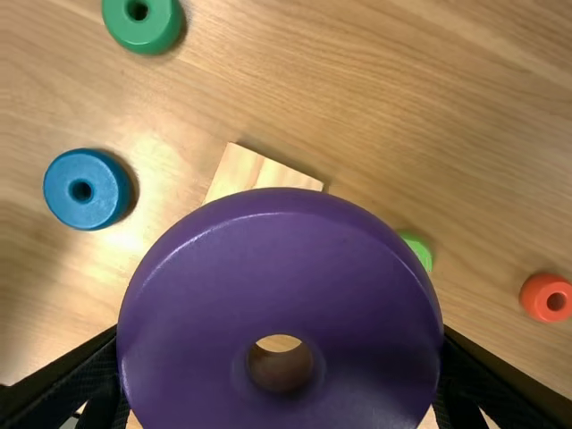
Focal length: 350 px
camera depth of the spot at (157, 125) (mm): 288
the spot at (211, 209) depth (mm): 73
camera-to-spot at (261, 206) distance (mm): 68
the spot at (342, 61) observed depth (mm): 280
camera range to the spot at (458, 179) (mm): 299
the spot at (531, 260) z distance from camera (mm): 313
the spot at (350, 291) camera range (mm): 70
